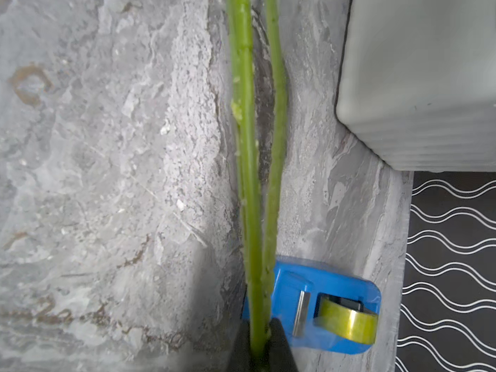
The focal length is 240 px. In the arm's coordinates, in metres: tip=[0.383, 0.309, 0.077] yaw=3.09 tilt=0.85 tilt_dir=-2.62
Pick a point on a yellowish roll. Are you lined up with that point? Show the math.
Yellowish roll: pixel (353, 324)
Spot straight below the gripper: (188, 285)
Gap right in the picture ~ 0.095 m
Gap up in the picture ~ -0.033 m
Picture right, in the arm's axes = (cos(yaw), sin(yaw)) = (cos(3.09), sin(3.09)) = (-0.999, 0.052)
Picture up, in the arm's axes = (-sin(yaw), cos(yaw)) = (-0.052, -0.999)
Move = gap right * picture right + gap up * picture up = 0.095 * (-0.999, 0.052) + (-0.033) * (-0.052, -0.999) = (-0.093, 0.038) m
New position = tip + move = (0.383, 0.309) + (-0.093, 0.038) = (0.290, 0.347) m
Distance to move = sqrt((-0.093)**2 + 0.038**2) = 0.100 m
Lined up (within 0.02 m)? 0.100 >= 0.02, so no
